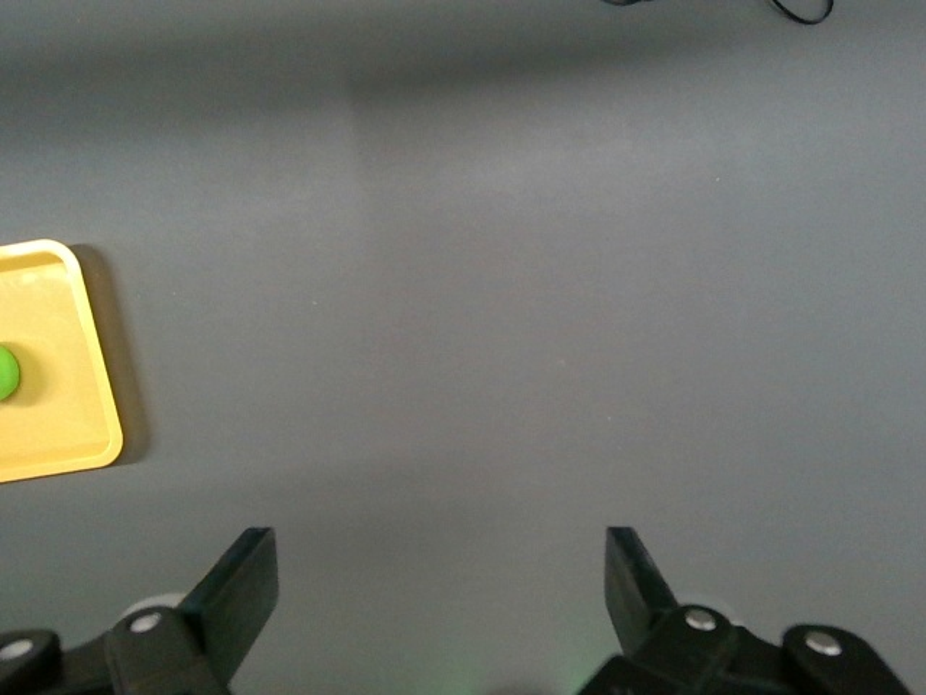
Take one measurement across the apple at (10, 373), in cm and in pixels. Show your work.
Real size ≈ 5.1 cm
Edges: (10, 352), (10, 396)
Size in pixels = 396 - 352 = 44 px
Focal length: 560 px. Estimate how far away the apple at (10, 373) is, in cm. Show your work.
Depth = focal length * real size / size in pixels = 560 * 5.1 / 44 = 64.9 cm
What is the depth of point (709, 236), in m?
0.623
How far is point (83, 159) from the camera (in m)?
0.633
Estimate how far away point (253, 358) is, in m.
0.661
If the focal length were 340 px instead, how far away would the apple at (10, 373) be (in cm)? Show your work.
Depth = focal length * real size / size in pixels = 340 * 5.1 / 44 = 39.4 cm
